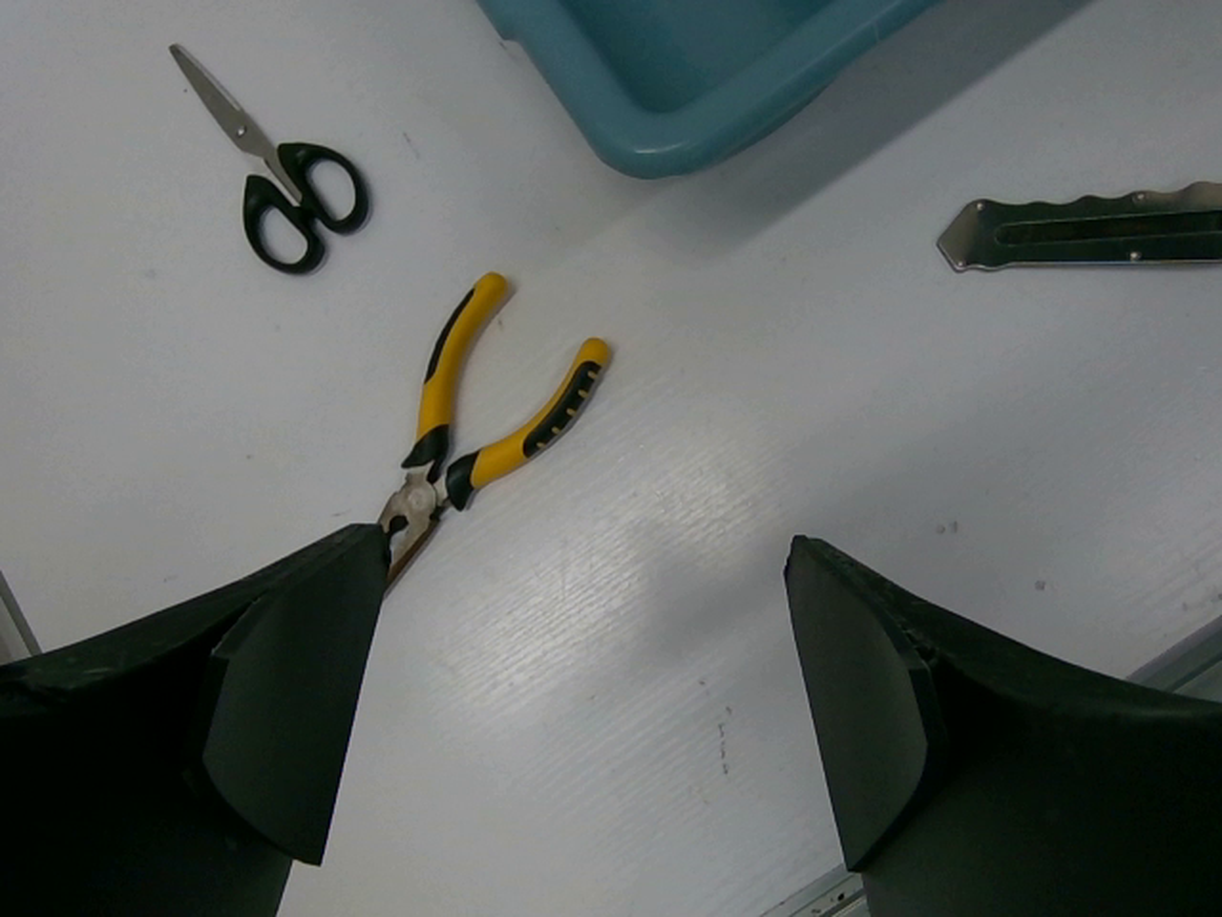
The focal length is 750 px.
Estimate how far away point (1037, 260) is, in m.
0.30
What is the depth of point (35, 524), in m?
0.38
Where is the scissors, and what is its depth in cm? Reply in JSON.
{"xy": [291, 161], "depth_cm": 36.5}
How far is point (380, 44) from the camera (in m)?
0.37
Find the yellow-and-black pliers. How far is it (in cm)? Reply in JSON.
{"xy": [434, 488], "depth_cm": 33.1}
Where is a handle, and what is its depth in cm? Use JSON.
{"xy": [489, 463], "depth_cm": 32.4}
